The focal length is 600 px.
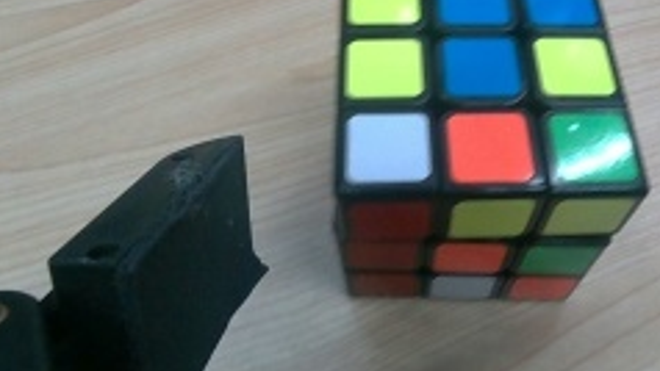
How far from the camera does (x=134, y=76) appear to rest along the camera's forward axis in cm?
19.4

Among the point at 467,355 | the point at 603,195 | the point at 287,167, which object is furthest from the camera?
the point at 287,167

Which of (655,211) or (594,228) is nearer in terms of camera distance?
(594,228)

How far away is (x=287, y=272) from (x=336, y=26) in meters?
0.085

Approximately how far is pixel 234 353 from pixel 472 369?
5.7cm

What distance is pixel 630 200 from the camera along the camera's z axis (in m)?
0.102

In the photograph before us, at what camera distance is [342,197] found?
0.352 ft

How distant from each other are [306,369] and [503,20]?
0.300 feet

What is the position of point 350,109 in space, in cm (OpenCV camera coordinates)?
(0.4, -1.4, 11.3)

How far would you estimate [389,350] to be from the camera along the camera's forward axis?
0.479ft

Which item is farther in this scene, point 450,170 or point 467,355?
point 467,355

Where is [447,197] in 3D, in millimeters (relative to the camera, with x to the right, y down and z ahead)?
(21, 2, 105)

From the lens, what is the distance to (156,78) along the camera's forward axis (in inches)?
7.60

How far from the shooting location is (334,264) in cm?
15.8

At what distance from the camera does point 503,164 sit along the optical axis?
4.12 inches

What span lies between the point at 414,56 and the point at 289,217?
65 mm

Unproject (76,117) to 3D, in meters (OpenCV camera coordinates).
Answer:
(-0.073, -0.020, 0.189)

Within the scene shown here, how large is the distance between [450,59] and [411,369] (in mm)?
74

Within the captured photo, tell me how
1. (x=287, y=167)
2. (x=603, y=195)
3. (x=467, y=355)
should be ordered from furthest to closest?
(x=287, y=167)
(x=467, y=355)
(x=603, y=195)

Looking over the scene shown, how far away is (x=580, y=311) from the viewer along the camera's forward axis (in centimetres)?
14.5

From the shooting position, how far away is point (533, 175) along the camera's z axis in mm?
103

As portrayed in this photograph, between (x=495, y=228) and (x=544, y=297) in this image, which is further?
(x=544, y=297)

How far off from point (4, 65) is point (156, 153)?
0.062 meters
